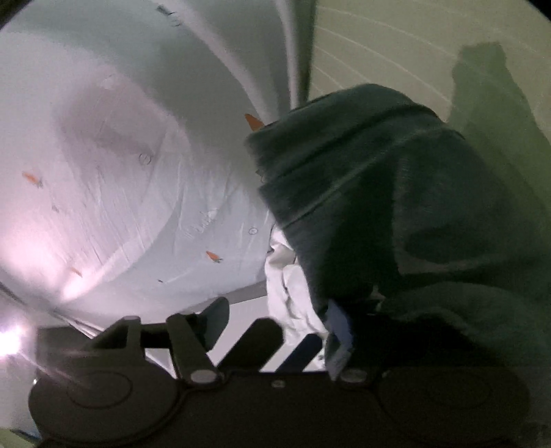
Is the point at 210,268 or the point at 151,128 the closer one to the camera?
the point at 151,128

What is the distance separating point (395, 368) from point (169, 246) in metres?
0.742

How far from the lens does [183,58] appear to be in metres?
0.329

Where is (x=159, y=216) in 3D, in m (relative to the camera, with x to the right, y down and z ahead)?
(-0.309, -0.056, 0.599)

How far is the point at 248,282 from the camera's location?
3.259ft

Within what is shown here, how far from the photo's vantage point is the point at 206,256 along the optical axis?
2.613ft

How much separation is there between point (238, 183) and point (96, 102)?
0.372 meters

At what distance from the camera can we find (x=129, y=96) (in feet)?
1.129

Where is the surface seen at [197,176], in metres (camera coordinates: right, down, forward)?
(-0.187, -0.137, 0.540)

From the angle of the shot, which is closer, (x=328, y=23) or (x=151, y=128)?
(x=328, y=23)

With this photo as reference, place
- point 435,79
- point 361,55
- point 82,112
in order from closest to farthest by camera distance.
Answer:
point 435,79
point 361,55
point 82,112

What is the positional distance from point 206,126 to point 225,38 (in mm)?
179

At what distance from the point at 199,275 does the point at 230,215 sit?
32.4cm

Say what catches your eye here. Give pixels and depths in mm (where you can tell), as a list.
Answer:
- dark jeans [396,207]
- white cloth [286,283]: 672 mm

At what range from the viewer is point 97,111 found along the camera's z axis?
1.112 ft

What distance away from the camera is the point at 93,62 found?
0.262 m

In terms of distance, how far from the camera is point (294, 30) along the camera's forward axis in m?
0.335

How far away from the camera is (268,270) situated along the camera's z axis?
27.66 inches
